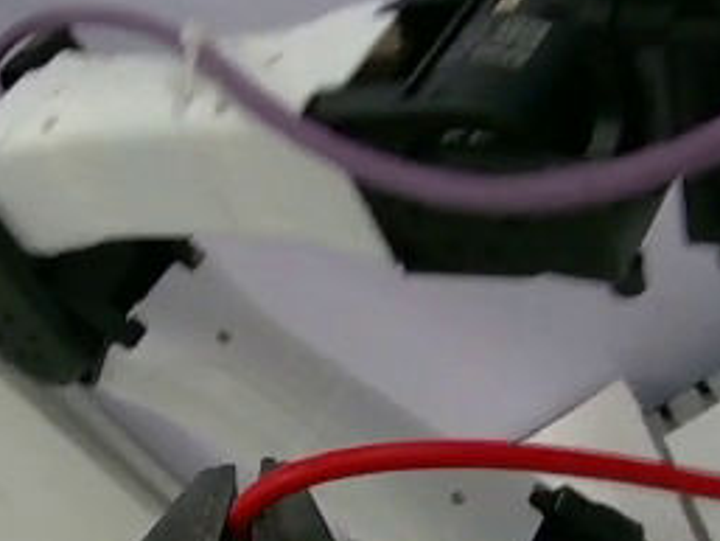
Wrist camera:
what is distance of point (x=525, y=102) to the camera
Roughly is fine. approximately 25 centimeters
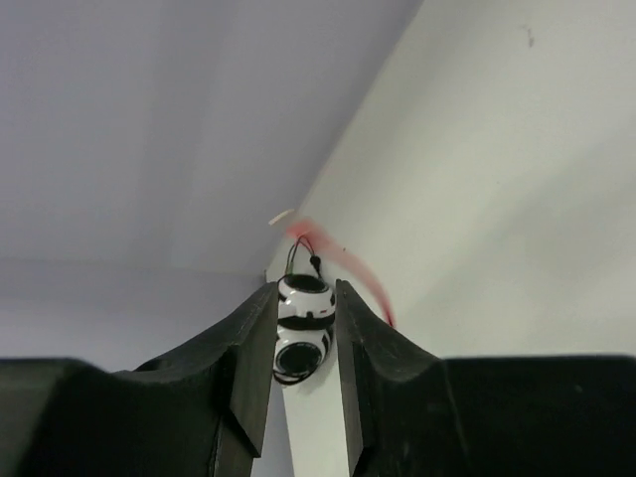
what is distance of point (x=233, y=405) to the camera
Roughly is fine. approximately 8 centimeters
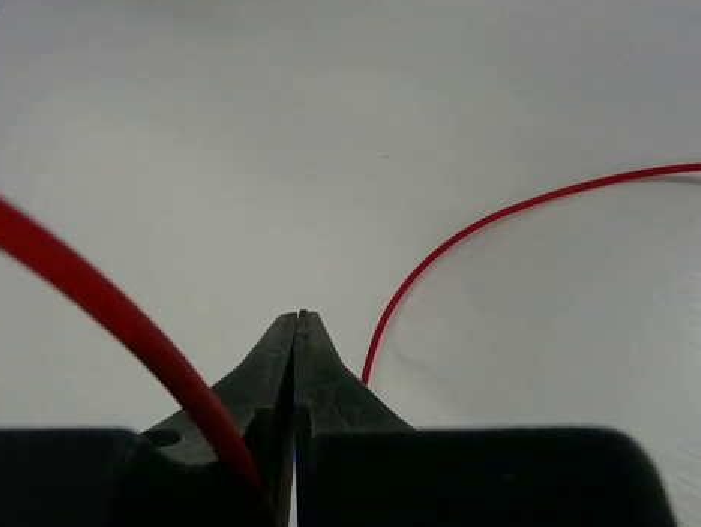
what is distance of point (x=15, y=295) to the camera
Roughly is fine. approximately 38 centimeters
